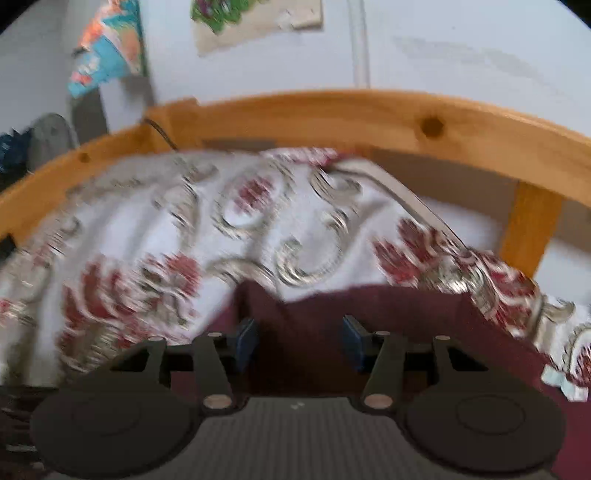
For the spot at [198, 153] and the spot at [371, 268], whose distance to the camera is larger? The spot at [198, 153]
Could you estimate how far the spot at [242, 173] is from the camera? 257 mm
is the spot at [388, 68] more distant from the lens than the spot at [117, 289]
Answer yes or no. Yes
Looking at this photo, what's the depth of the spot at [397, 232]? 236 mm
